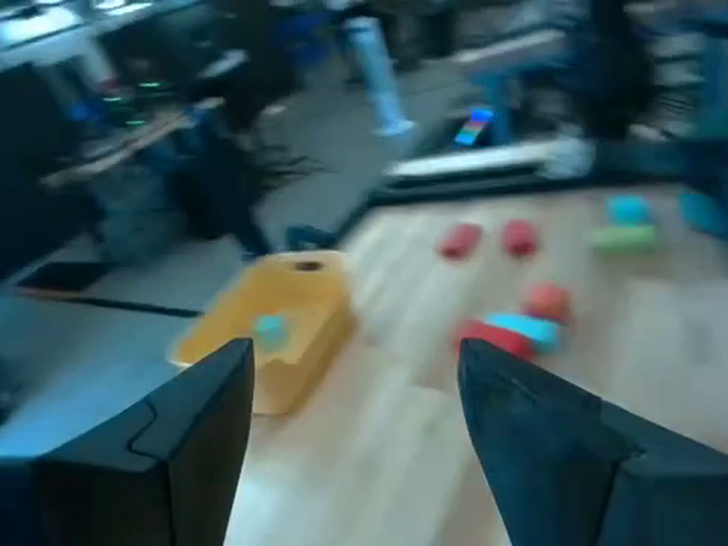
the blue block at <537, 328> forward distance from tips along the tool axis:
307 mm
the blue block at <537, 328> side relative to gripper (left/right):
Right
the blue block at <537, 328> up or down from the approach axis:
Down
